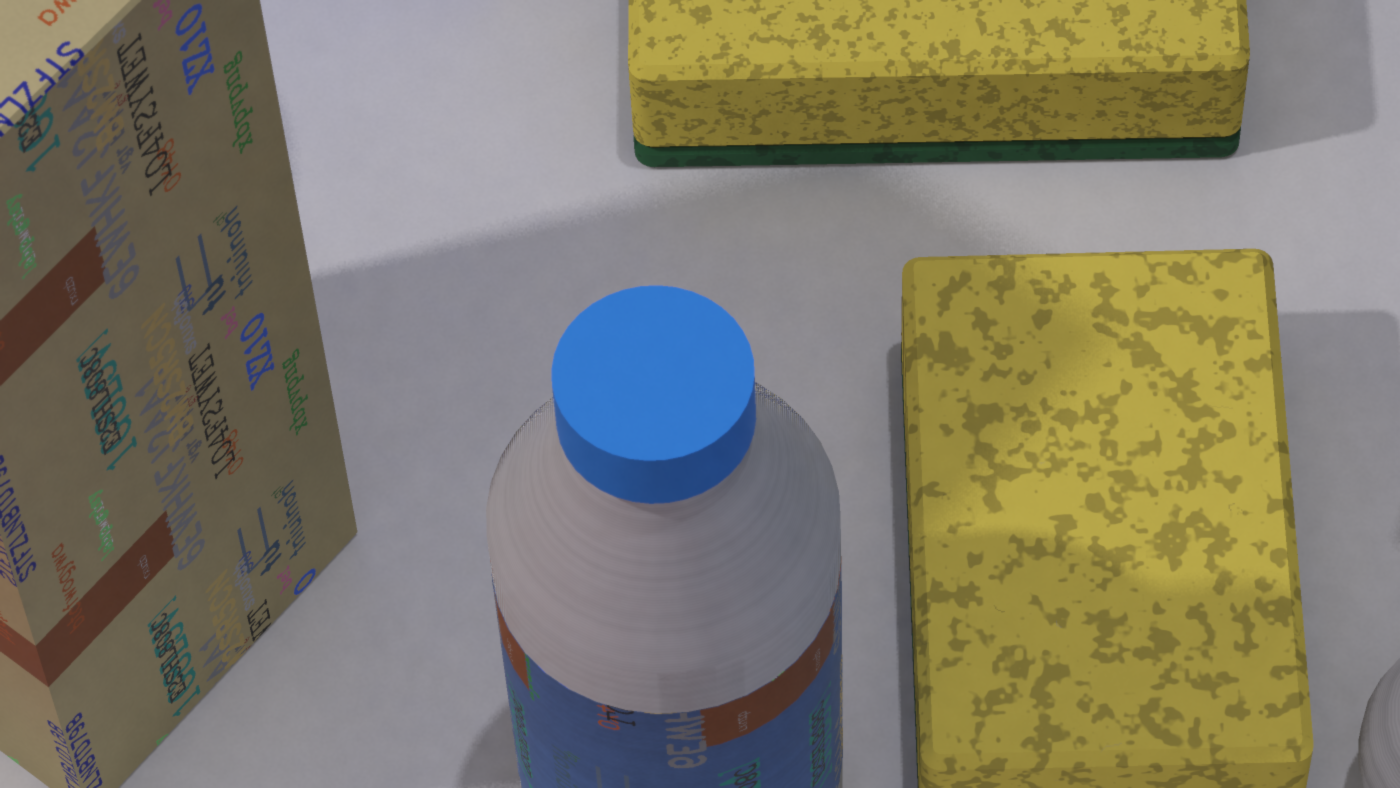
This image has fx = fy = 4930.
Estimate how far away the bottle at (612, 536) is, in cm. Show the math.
True size: about 5.4 cm
Opposite edges: (487, 538), (840, 535)
Size in pixels = sqrt((840 - 487)^2 + (538 - 535)^2) = 353 px
Distance = focal length * true size / size in pixels = 4930 * 5.4 / 353 = 75.4 cm
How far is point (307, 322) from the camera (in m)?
0.808
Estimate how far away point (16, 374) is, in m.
0.735
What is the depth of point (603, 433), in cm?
72.1
